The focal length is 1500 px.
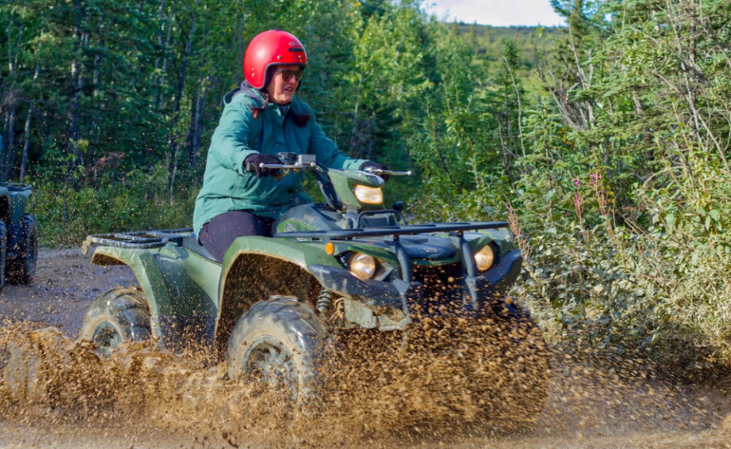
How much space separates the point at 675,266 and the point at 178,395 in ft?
16.8

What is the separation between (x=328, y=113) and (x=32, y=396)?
5966 cm

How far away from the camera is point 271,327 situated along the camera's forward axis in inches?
265

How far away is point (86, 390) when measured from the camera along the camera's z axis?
8.27 metres

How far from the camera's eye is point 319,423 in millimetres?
6371

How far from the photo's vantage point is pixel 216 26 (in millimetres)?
52500

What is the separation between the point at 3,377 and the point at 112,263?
3.65ft

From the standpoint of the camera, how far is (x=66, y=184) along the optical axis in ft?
107

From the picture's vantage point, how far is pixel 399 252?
6613 millimetres

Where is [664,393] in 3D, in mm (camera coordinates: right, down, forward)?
(1879, 1064, 9453)

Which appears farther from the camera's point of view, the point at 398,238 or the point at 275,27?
the point at 275,27

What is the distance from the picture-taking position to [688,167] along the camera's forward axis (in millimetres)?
11828

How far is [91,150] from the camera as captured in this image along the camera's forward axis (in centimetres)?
4103

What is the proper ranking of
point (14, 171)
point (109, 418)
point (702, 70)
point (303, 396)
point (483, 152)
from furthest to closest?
point (14, 171), point (483, 152), point (702, 70), point (109, 418), point (303, 396)

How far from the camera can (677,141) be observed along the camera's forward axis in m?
13.6

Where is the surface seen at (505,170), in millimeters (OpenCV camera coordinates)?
(1802, -696, 19328)

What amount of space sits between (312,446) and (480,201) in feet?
35.1

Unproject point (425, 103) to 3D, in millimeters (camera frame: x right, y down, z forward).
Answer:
(984, -1968, 24516)

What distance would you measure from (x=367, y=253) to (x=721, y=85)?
6999 mm

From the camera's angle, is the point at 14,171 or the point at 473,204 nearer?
the point at 473,204

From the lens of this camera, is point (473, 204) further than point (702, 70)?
Yes

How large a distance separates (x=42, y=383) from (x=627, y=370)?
13.5ft

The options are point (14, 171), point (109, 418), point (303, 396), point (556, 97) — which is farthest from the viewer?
point (14, 171)
